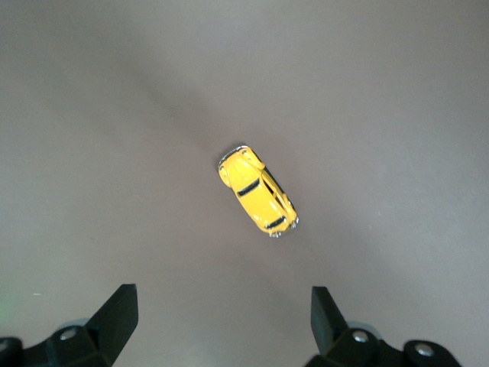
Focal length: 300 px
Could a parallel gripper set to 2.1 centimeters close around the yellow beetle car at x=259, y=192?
no
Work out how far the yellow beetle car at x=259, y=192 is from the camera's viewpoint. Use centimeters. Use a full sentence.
The yellow beetle car at x=259, y=192 appears at a camera distance of 31.3 centimeters.
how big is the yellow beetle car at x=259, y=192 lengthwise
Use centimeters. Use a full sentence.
Measured end to end, the yellow beetle car at x=259, y=192 is approximately 10.9 centimeters.
